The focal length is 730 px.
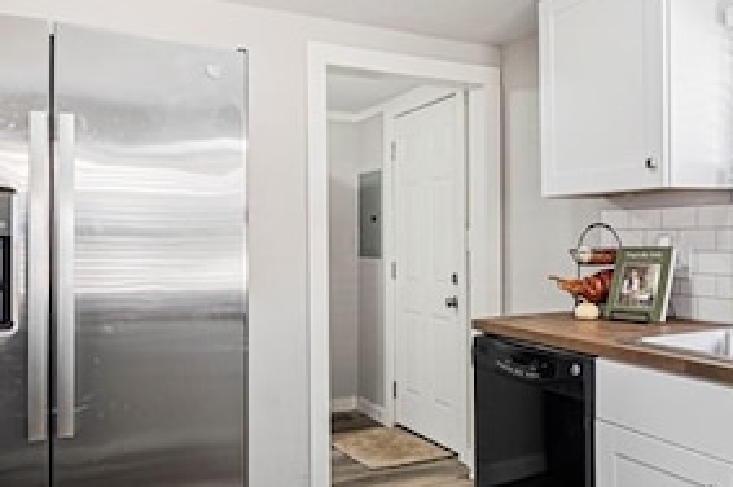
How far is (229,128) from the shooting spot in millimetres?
2209

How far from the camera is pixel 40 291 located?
1.99 m

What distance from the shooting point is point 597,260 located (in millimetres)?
2755

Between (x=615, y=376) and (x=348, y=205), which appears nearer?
(x=615, y=376)

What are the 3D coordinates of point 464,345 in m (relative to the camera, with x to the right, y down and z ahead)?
(0.55, 0.56, 3.95)

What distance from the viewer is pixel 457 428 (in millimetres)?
4082

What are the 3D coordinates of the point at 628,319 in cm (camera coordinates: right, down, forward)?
(96, 28, 259)

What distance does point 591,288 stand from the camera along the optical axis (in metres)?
2.73

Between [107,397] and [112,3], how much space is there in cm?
160

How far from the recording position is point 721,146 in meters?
2.41

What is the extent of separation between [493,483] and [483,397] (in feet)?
1.01

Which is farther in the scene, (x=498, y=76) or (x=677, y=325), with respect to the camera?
(x=498, y=76)

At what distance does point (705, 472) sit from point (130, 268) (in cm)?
162

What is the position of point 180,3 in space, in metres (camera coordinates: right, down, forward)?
(-0.74, -0.97, 2.99)

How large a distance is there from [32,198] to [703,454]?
6.08 feet

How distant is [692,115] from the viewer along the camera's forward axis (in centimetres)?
236

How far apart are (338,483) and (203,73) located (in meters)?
2.32

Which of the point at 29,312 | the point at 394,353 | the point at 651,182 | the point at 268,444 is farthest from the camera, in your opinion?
the point at 394,353

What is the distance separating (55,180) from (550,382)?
5.16 feet

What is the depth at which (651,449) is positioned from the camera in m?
1.92

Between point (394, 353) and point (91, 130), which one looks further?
point (394, 353)

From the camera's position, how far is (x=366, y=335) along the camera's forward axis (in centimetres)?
521

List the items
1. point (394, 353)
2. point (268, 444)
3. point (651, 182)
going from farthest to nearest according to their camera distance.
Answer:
1. point (394, 353)
2. point (268, 444)
3. point (651, 182)
